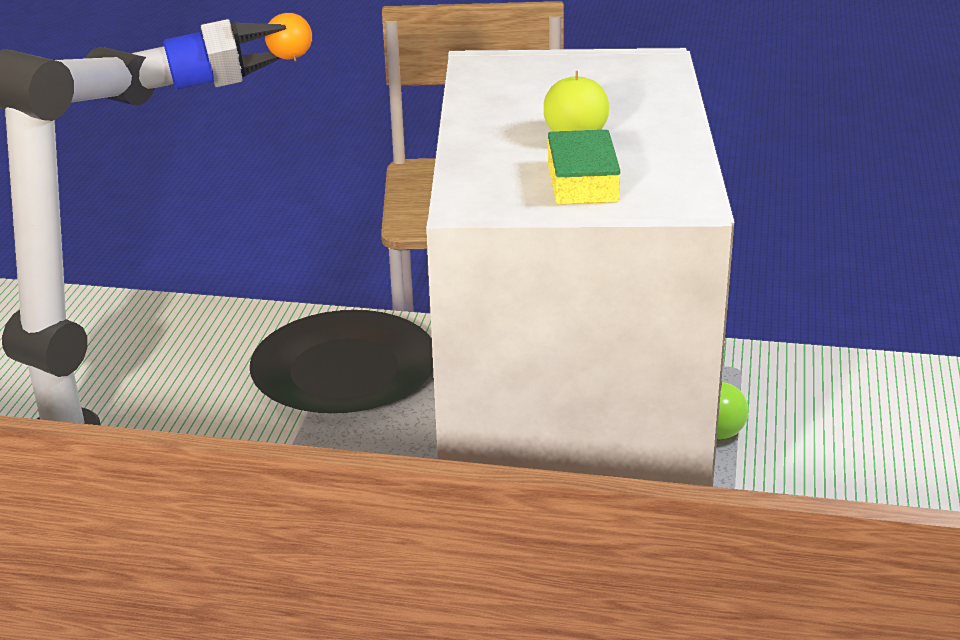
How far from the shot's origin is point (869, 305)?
3746mm

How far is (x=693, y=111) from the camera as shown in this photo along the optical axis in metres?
1.63

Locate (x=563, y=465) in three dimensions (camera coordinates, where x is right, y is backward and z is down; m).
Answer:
(0.091, -1.554, 0.159)

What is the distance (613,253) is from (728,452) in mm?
479

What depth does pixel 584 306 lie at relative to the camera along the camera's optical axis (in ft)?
4.74

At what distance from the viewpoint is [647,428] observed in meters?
1.52

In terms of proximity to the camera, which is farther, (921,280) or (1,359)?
(921,280)

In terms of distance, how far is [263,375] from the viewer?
6.350 ft

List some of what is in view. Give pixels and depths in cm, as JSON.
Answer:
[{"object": "plate", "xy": [342, 361], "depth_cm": 198.0}]

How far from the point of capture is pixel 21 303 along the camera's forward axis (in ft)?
5.61

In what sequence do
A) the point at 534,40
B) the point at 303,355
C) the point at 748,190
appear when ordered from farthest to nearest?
the point at 748,190 > the point at 534,40 > the point at 303,355

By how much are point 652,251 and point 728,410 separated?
0.43 m

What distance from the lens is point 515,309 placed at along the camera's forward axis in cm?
145.0

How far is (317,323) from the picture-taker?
6.715 ft

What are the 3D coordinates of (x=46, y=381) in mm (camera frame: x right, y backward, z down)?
(-533, -1749, 76)

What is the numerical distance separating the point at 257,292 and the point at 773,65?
7.466 ft

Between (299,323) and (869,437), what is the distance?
0.80 m

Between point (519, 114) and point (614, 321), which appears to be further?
point (519, 114)
